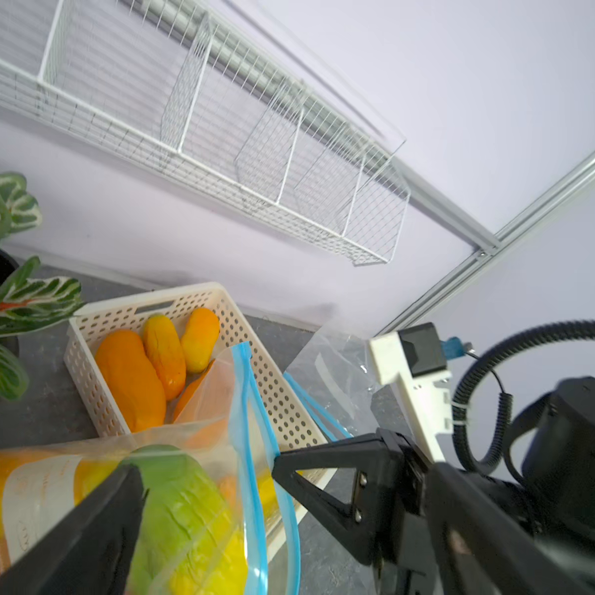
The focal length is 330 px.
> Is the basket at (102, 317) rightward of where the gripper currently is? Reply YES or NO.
NO.
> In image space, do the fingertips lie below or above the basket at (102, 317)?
Below.
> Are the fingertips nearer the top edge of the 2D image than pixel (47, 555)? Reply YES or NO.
YES.
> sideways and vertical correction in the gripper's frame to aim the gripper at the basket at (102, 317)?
Left: 22.8 cm and down: 13.4 cm.
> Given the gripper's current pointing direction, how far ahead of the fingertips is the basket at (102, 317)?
~31.3 cm.
